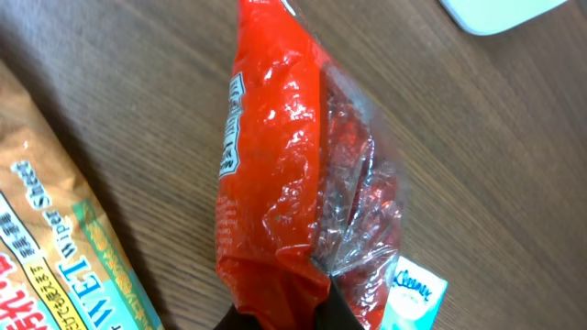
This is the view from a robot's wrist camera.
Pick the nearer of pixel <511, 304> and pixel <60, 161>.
pixel <60, 161>
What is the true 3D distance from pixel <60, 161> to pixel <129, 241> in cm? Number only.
3.9
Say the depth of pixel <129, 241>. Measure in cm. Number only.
11.1
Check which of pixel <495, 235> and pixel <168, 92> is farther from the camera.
pixel <495, 235>
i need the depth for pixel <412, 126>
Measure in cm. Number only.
17.9
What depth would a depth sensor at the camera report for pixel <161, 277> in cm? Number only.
11.5
